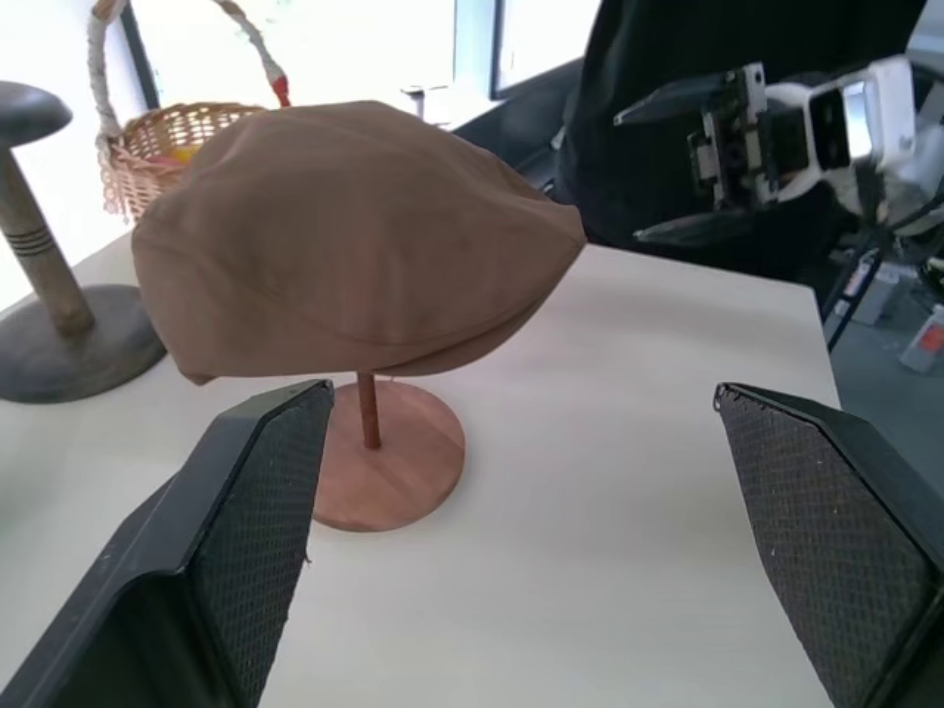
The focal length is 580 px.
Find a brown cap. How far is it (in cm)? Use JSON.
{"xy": [345, 236], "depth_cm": 26.6}
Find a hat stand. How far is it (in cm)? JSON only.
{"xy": [394, 446], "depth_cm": 43.6}
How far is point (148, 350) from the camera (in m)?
0.507
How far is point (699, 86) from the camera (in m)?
0.351
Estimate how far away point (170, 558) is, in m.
0.058
